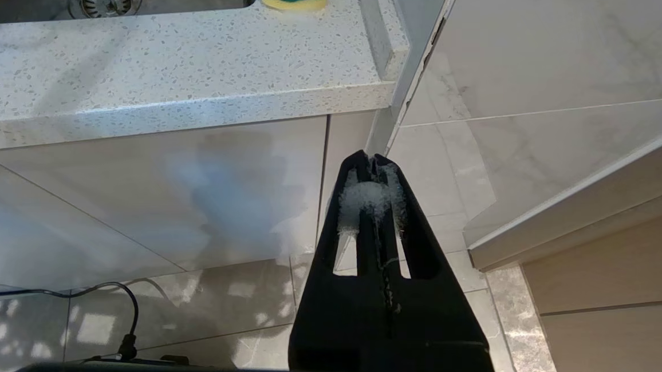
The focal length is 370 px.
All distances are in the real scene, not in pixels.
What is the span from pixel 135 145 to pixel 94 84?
0.250 feet

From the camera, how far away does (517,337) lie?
97.2 cm

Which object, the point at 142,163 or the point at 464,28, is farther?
the point at 142,163

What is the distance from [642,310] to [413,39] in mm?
779

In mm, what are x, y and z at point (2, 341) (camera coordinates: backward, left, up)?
(-883, 779, -370)

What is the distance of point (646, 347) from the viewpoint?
0.71 m

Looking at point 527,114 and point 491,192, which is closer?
point 527,114

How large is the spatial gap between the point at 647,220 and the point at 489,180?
0.34 m

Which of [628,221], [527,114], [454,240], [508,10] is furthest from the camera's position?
[454,240]

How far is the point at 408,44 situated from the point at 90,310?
39.89 inches

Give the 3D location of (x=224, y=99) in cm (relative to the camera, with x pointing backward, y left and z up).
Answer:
(-28.8, 8.3, 6.7)

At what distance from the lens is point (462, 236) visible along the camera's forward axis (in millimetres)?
840

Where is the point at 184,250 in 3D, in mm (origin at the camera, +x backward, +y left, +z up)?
(-741, 291, -129)

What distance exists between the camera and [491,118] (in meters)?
0.35

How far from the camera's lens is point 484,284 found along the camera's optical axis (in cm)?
98.8

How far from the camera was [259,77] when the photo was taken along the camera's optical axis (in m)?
0.29

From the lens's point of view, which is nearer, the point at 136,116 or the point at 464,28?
the point at 464,28

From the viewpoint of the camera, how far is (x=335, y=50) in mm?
307

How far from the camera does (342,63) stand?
0.993 feet

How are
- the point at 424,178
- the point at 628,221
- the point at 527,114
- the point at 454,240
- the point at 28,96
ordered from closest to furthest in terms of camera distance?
1. the point at 28,96
2. the point at 527,114
3. the point at 424,178
4. the point at 628,221
5. the point at 454,240

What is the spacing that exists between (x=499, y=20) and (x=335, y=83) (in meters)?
0.12

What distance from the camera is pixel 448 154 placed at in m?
0.41

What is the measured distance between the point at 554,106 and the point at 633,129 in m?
0.15
